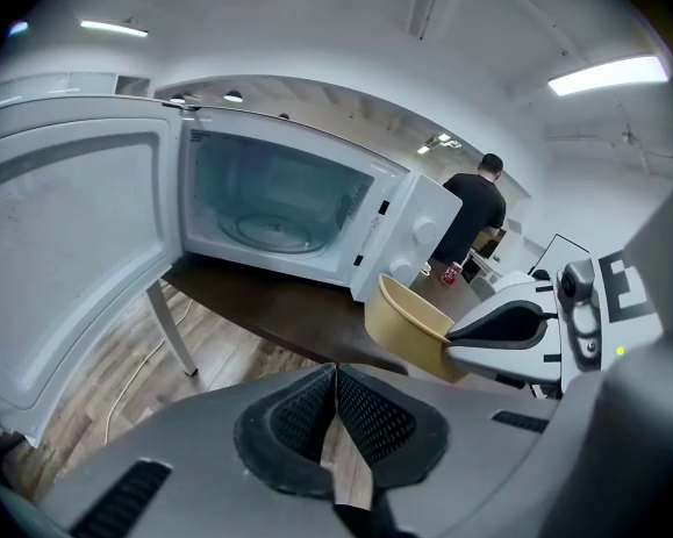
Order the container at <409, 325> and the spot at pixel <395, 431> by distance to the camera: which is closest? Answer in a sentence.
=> The spot at pixel <395, 431> is closer to the camera.
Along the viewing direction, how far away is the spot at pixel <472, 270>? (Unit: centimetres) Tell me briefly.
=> 286.0 cm.
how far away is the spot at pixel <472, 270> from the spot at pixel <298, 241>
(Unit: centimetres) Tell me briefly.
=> 364.6 cm
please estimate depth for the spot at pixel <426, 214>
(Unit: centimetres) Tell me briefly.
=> 24.1 cm or so.
